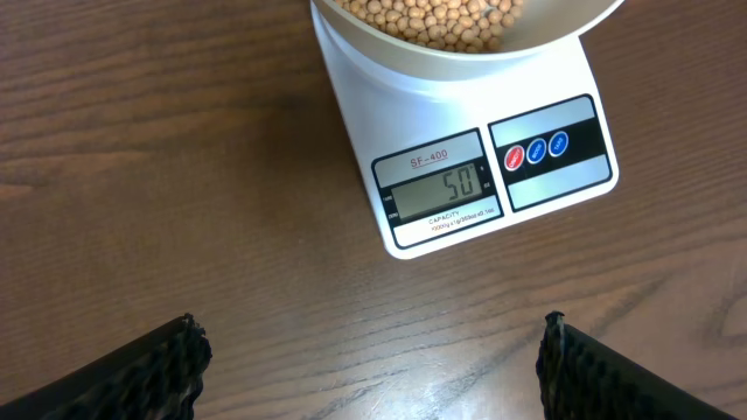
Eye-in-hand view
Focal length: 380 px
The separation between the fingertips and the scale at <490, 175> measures 0.16 meters.
